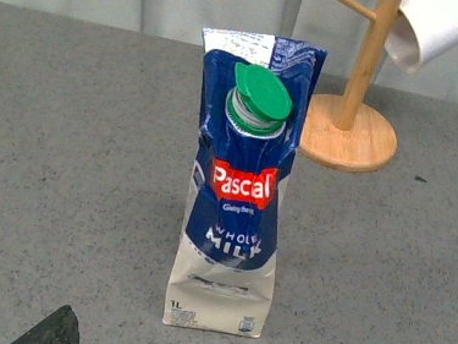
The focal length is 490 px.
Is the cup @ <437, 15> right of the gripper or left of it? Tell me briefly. Easy: right.
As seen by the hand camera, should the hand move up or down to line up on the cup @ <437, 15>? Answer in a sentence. It's up.
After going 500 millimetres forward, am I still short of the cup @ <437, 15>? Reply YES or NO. NO
